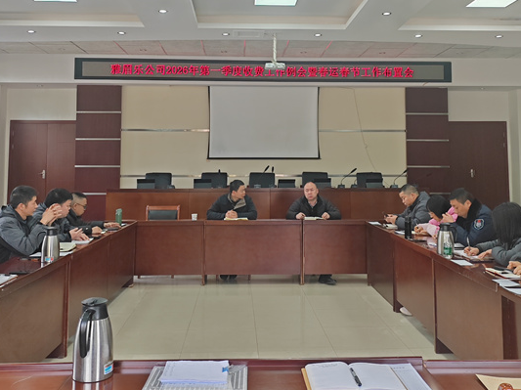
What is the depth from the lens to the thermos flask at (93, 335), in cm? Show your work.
Edge pixels: (93, 297), (93, 382)
True span parallel to the image plane ≈ 27.8 cm
Apparent span = 382 − 297 = 85 px
Focal length ≈ 570 px
Depth = focal length × true span ÷ apparent span = 570 × 27.8 ÷ 85 = 186.4 cm
